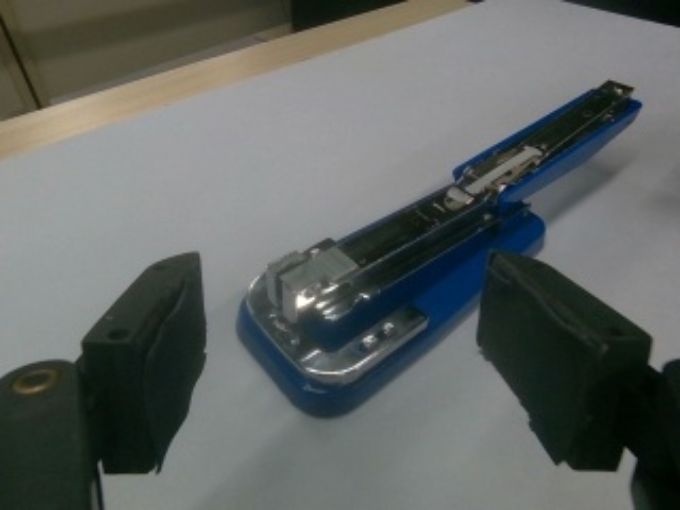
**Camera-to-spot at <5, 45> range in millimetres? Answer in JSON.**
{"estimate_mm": 1068}

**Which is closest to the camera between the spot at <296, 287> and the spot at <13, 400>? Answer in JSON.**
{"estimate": "spot at <13, 400>"}

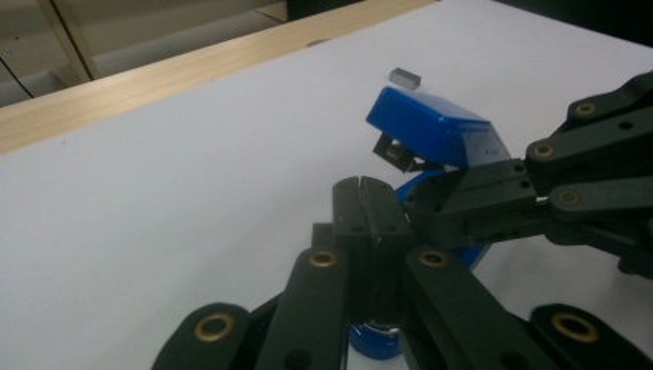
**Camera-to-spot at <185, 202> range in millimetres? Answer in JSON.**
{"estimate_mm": 184}

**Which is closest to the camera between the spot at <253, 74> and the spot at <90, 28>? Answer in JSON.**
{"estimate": "spot at <253, 74>"}

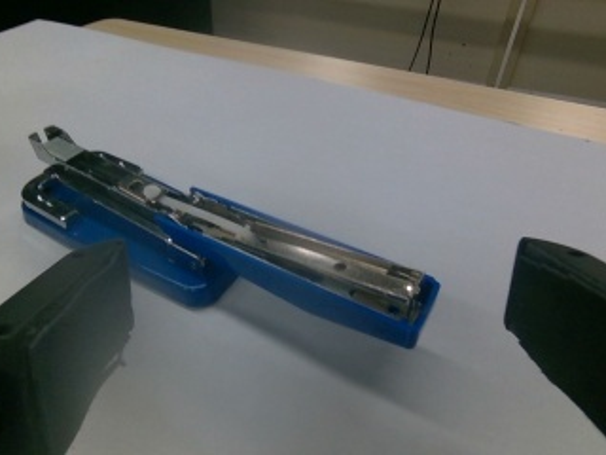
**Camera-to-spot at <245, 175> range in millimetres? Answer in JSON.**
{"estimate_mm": 246}

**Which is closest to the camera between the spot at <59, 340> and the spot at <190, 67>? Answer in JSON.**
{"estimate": "spot at <59, 340>"}

